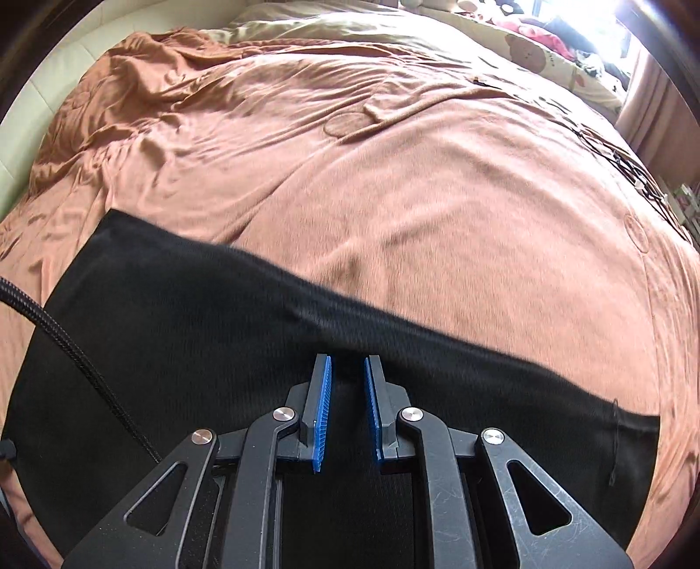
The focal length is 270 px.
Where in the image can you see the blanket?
(438, 197)

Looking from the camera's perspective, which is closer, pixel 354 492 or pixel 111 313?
pixel 354 492

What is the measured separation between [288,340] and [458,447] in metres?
0.096

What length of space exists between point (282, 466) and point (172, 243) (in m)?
0.170

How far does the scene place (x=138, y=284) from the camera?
6.22 inches

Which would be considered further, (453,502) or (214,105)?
(214,105)

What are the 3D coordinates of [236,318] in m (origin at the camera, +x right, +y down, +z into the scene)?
(-0.063, 0.016, 0.147)

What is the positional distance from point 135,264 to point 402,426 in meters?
0.210

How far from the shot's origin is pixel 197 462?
0.191 ft

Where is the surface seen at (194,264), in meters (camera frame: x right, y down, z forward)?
(-0.100, -0.017, 0.158)

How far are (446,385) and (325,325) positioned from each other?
6.7 centimetres

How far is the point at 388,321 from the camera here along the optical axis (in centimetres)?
13.8

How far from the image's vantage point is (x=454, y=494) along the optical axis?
49mm

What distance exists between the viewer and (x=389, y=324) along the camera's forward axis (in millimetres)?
137

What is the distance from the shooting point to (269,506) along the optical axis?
48mm

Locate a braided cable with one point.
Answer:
[75,350]

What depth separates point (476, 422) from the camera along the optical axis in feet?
0.371

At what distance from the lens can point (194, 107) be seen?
0.332 metres

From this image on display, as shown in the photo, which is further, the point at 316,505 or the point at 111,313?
the point at 111,313
